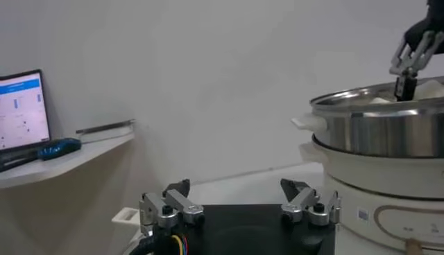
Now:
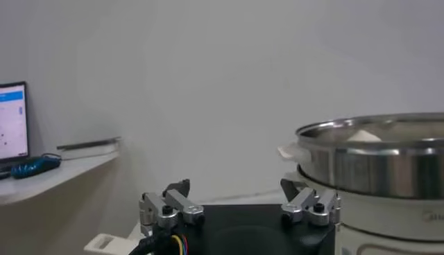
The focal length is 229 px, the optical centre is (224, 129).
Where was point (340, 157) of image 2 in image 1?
[356, 122]
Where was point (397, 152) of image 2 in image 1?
[416, 112]
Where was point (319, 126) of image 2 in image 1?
[334, 96]
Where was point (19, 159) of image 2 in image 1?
[42, 144]
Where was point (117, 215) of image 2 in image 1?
[137, 194]
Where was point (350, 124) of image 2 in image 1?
[366, 93]
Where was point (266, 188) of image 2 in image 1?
[282, 163]
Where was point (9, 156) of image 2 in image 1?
[32, 142]
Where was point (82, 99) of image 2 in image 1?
[96, 84]
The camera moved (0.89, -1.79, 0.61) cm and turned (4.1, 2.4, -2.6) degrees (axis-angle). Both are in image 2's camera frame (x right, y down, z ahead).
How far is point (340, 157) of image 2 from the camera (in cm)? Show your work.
Same point in image 1: (356, 122)
Lens distortion: small
Without the rotation = (356, 122) rotated by (-4.1, -2.4, 2.6) degrees = (343, 144)
Parallax in y = 144 - 157 = -13 px
Pixels from centre = 144 - 129 = 15 px
Depth = (focal length * move down - pixels from centre * move ahead) / parallax = (229 * (-1.79) - 15 * 0.61) / (-13) = (-409.91 - 9.15) / (-13) = -419.06 / (-13) = 32.2 cm
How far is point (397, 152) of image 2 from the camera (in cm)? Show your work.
Same point in image 1: (416, 112)
Lens distortion: small
Without the rotation = (416, 112) rotated by (-4.1, -2.4, 2.6) degrees = (400, 137)
Parallax in y = 137 - 152 = -15 px
Pixels from centre = 137 - 129 = 8 px
Depth = (focal length * move down - pixels from centre * move ahead) / parallax = (229 * (-1.79) - 8 * 0.61) / (-15) = (-409.91 - 4.88) / (-15) = -414.79 / (-15) = 27.7 cm
